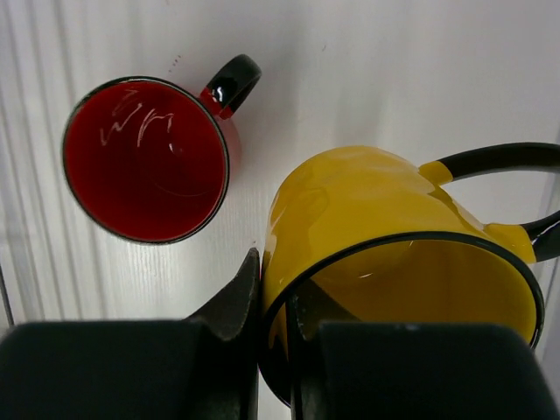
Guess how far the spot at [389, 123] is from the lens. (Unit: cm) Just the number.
25.4
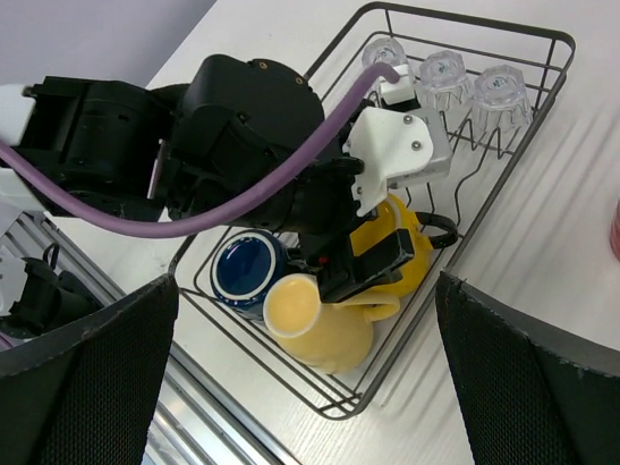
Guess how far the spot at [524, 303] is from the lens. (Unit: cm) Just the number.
42.4
